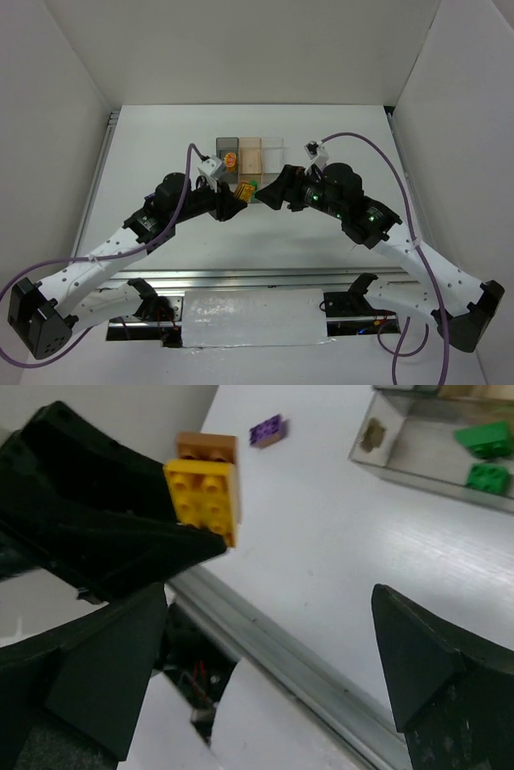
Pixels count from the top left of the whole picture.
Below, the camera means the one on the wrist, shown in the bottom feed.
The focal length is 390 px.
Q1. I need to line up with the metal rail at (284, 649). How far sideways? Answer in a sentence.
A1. Lining my fingers up with the metal rail at (284, 649) takes a sideways move of 0.7 cm right.

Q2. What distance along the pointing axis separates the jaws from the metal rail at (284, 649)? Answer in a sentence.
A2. To be level with the metal rail at (284, 649), the gripper must still advance 13.8 cm.

